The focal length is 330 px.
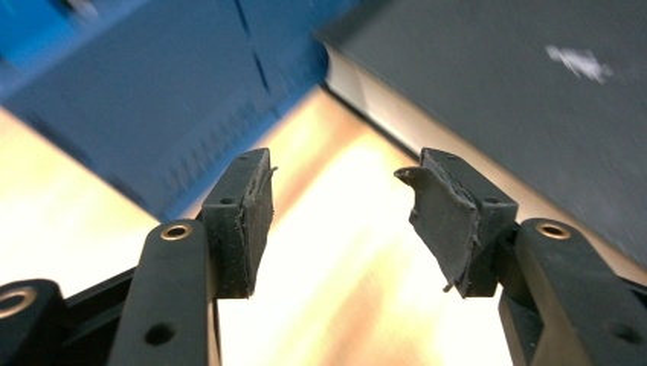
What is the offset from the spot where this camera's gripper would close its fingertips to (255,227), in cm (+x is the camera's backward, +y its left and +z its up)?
(2.8, 2.7, -0.9)

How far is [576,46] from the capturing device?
15.1cm

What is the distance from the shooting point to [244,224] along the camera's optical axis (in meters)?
0.076

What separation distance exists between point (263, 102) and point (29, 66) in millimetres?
101

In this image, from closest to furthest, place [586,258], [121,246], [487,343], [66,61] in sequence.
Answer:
[586,258]
[66,61]
[487,343]
[121,246]

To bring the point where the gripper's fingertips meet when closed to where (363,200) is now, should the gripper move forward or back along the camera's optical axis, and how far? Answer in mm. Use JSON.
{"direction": "forward", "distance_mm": 51}

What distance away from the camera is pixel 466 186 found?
0.081m

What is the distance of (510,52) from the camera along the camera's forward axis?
15.4cm

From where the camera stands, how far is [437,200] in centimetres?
9.2

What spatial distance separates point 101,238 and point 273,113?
11.2 cm

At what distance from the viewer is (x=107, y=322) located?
6.1cm

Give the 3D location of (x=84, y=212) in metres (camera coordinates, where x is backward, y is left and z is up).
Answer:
(-0.178, 0.130, -0.016)

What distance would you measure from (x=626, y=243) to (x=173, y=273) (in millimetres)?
135

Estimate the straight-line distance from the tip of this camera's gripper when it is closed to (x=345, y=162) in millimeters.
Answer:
64

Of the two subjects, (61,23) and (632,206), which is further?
(61,23)

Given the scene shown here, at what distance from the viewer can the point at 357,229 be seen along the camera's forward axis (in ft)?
0.511

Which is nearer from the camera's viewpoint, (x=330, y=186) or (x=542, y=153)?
(x=542, y=153)

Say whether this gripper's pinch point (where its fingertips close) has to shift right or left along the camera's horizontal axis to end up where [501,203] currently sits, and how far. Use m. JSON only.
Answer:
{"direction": "right", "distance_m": 0.030}

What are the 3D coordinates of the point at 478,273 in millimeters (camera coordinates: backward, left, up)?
(-79, -37, -22)

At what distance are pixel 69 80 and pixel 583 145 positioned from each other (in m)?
0.182

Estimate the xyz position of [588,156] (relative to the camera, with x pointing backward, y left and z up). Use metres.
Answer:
(-0.125, -0.100, 0.010)

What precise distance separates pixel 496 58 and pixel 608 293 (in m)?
0.130

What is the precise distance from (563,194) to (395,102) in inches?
3.06

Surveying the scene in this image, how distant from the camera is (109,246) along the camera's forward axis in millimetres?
167

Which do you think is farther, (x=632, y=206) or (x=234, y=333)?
(x=234, y=333)

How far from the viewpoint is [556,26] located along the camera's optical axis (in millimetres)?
158

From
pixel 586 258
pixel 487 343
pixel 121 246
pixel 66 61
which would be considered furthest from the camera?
pixel 121 246
